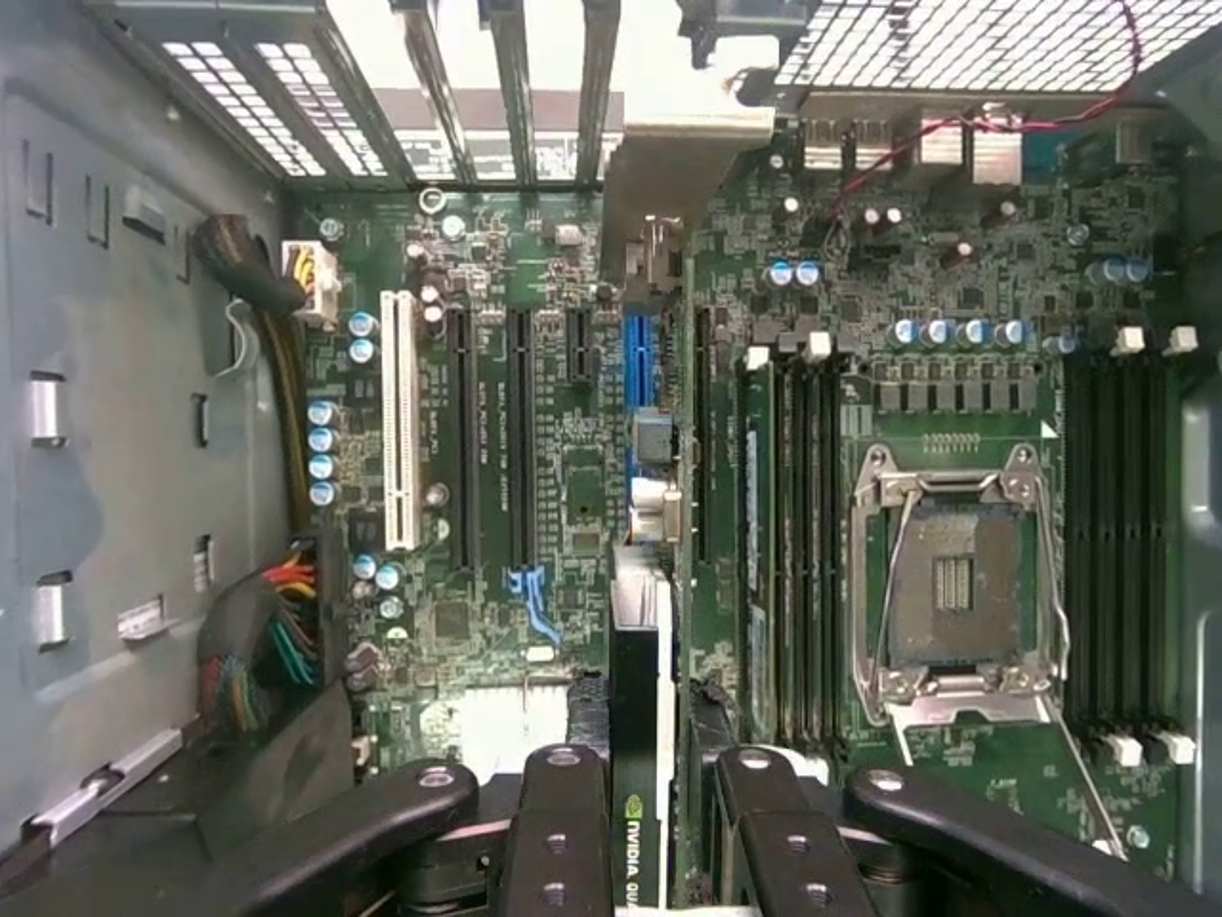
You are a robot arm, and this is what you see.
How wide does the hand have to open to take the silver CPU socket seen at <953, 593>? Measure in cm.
7.9 cm

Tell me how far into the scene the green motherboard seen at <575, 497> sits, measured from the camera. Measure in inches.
10.5 in

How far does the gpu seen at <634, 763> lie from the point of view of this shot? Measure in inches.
5.1 in

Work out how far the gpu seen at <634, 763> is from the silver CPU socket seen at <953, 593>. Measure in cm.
19.0 cm

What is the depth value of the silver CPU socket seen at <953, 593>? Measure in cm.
27.4 cm

